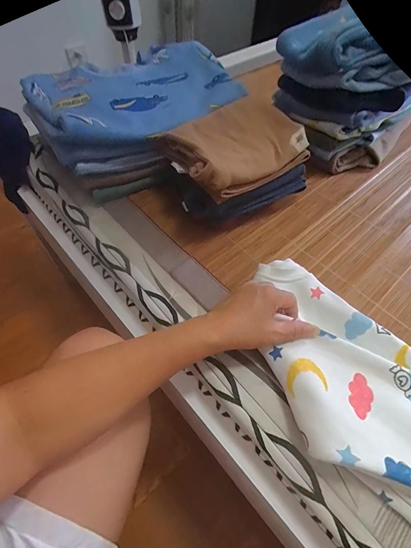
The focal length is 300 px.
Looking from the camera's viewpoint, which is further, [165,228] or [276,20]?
[276,20]

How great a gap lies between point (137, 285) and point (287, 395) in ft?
0.800

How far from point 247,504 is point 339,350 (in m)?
0.509

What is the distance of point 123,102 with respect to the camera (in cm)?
49.5

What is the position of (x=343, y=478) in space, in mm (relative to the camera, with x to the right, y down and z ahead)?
(144, 213, 316)

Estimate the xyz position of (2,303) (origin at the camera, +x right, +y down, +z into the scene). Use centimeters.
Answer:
(-78.2, 11.5, 116.6)

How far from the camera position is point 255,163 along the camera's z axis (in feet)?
1.489

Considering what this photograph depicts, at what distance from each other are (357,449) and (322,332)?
0.408 feet

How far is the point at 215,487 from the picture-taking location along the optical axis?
2.201ft

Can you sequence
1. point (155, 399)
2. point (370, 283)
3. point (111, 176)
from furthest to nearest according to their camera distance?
point (155, 399), point (111, 176), point (370, 283)

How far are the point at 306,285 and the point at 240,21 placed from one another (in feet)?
4.473

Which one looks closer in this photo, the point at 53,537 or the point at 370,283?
the point at 53,537

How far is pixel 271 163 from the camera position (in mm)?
463

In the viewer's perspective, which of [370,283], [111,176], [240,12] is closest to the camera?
[370,283]

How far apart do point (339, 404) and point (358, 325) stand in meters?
0.116

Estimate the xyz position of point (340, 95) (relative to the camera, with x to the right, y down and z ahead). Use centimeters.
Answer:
(22.5, -29.8, 50.4)

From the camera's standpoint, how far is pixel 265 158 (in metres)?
0.462

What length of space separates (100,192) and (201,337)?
0.328 metres

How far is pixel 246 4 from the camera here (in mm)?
1233

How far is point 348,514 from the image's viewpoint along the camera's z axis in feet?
0.978

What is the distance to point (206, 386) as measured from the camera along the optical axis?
16.03 inches

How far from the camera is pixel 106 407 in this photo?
29.3 cm

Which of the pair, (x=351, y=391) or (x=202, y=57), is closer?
(x=351, y=391)
